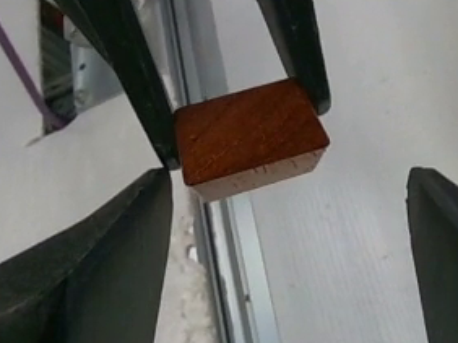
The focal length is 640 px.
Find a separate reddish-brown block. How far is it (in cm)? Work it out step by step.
Pixel: (257, 137)
Opposite edges: (181, 158), (319, 119)
Span in the image = sqrt((319 - 181)**2 + (158 - 119)**2) = 143 px
Physical span ~ 3.2 cm
Distance = focal length * physical span / span in the image = 640 * 3.2 / 143 = 14.3 cm
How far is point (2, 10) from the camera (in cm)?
60.4
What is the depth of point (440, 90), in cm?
40.9
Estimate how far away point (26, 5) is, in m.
0.590
